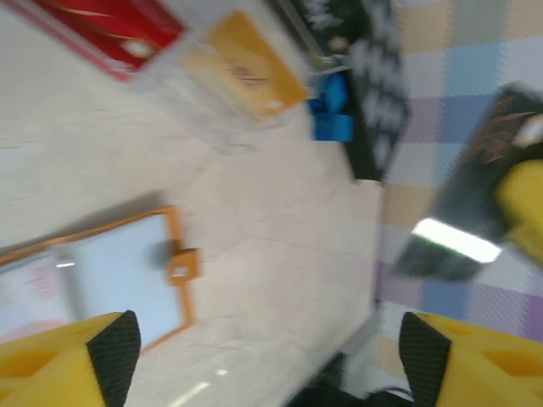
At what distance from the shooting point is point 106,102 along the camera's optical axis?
208 millimetres

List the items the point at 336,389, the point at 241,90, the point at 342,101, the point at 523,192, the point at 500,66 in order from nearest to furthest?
1. the point at 523,192
2. the point at 241,90
3. the point at 342,101
4. the point at 336,389
5. the point at 500,66

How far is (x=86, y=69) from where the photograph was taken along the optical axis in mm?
196

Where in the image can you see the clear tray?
[199,102]

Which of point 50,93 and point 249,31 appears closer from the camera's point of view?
point 50,93

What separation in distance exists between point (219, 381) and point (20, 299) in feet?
0.707

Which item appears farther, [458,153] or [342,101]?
[458,153]

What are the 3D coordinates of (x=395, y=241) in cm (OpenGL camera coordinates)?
(28.0, -7.9, -72.0)

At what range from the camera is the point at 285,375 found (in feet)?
1.424

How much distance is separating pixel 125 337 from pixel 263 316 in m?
0.306

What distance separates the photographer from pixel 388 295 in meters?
0.745

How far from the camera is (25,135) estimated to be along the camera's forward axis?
0.176 m

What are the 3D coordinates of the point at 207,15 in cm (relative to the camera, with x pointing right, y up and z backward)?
(-3.5, 11.1, -19.4)

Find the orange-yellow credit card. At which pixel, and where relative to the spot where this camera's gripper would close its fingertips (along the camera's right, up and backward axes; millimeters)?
[246,64], offset (-14, 131, -133)

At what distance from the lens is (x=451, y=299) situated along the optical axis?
2.187 ft

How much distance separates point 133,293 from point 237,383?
19.3cm

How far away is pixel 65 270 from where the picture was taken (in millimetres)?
191

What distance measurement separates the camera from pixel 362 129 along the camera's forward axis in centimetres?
44.0

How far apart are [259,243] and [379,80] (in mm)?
290
